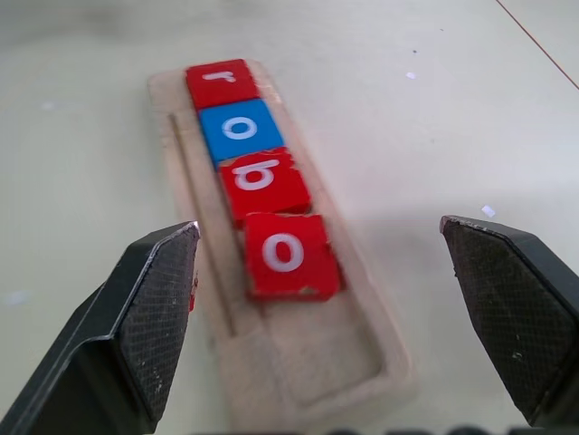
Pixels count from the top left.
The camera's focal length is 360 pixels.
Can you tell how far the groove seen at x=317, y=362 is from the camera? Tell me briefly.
The distance between the lens and the groove seen at x=317, y=362 is 11.2 cm.
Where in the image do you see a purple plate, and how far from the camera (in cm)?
This photo doesn't show any purple plate.
